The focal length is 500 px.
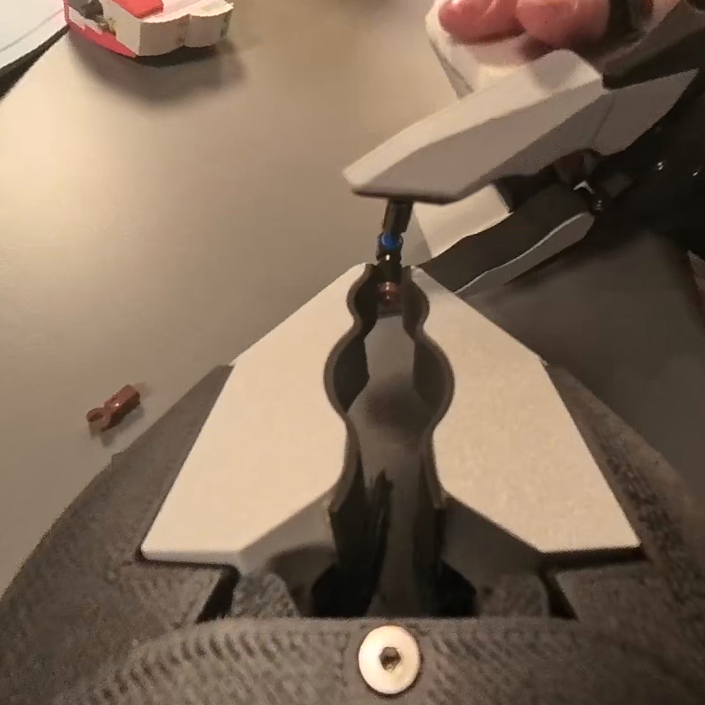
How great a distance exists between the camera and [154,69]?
0.739 ft

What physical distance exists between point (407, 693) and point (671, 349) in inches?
10.41

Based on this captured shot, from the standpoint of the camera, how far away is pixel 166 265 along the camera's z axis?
0.181m

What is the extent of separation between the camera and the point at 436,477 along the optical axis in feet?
0.245

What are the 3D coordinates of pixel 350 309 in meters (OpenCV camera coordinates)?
(0.000, -0.010, 0.112)

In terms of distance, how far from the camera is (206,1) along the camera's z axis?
0.225 m

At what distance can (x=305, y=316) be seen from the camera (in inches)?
4.35

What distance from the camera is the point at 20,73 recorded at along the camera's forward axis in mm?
200

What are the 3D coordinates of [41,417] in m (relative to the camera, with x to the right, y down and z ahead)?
(-0.084, 0.017, 0.148)

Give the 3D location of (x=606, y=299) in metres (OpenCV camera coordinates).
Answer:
(0.137, -0.029, 0.254)

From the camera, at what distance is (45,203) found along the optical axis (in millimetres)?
178

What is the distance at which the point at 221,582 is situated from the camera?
2.53 inches

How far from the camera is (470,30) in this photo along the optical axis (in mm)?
125
